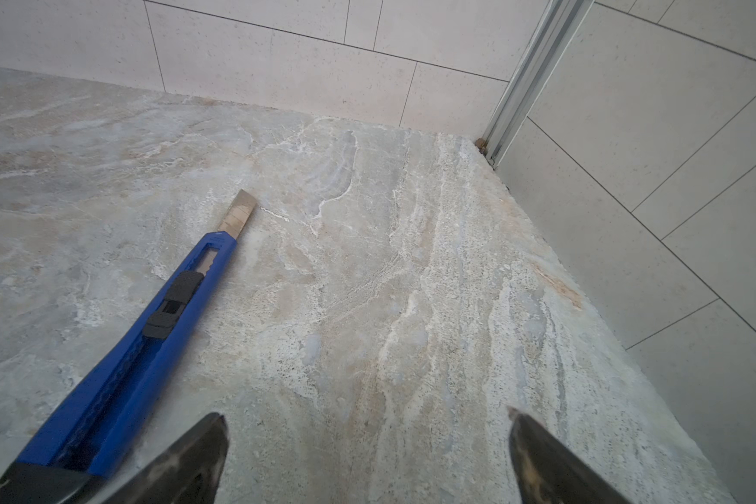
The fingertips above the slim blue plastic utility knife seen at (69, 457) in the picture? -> yes
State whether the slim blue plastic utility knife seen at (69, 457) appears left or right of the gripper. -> left
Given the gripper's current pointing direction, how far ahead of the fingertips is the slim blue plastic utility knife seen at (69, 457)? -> 1.4 centimeters
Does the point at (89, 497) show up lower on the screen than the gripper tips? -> yes
